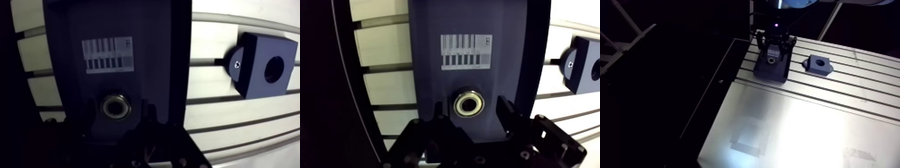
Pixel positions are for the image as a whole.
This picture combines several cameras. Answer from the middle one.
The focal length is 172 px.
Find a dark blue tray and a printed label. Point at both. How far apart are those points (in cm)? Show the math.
Dark blue tray: pixel (429, 49), depth ~ 15.9 cm
Printed label: pixel (466, 52), depth ~ 16.3 cm
Gap across the image ~ 3.6 cm
Depth gap = 16.3 - 15.9 = 0.4 cm
Straight-line distance = sqrt(gap across the image**2 + depth gap**2) = sqrt(3.6**2 + 0.4**2) = 3.6 cm
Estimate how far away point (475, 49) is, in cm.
16.2
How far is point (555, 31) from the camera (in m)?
0.162
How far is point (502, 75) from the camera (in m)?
0.178
